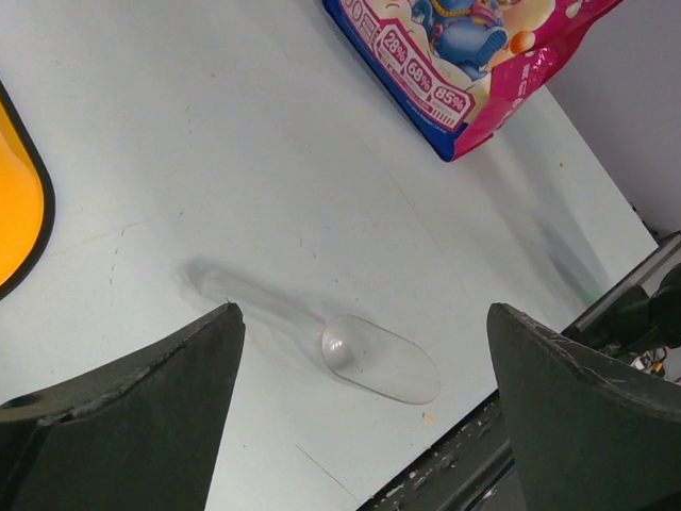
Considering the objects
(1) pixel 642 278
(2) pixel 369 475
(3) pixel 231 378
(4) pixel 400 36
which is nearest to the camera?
(3) pixel 231 378

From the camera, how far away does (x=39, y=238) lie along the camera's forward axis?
0.377 m

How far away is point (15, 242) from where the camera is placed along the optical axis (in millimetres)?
358

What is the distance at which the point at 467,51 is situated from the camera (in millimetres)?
512

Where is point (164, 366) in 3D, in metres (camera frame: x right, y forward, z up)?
(-0.036, 0.095, -0.023)

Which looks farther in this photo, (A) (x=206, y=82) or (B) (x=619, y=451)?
(A) (x=206, y=82)

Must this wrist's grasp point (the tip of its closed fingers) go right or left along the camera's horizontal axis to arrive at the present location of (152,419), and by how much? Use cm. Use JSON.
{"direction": "left", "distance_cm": 4.3}

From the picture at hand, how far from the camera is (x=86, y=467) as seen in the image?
7.0 cm

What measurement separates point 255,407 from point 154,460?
0.314 metres

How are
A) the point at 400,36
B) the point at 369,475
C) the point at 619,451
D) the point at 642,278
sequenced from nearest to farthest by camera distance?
the point at 619,451 → the point at 369,475 → the point at 400,36 → the point at 642,278

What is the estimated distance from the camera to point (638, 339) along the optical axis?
1.804 ft

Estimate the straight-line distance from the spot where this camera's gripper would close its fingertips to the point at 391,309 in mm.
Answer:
339

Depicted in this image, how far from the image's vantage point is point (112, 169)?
1.401 ft

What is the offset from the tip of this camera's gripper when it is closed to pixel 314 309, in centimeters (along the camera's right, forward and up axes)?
(-3.1, 29.9, -3.4)

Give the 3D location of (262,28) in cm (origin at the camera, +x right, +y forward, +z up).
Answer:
(-9.6, 57.4, 28.3)

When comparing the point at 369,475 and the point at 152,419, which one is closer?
the point at 152,419

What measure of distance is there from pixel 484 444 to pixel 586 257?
1.128ft

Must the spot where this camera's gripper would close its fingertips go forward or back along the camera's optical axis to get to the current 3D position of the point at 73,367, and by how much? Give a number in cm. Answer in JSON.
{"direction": "forward", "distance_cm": 20.4}

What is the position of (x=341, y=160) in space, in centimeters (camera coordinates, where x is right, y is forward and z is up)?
(0.2, 53.8, 11.2)

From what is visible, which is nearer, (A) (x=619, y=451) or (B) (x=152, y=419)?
(A) (x=619, y=451)

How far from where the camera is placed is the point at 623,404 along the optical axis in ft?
0.222

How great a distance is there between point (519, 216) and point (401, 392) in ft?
1.054

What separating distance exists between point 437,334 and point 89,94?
423 mm

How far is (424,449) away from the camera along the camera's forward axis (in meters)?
0.434

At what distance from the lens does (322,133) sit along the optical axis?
0.543 m

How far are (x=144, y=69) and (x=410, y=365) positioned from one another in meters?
0.410

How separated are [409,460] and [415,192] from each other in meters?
0.307
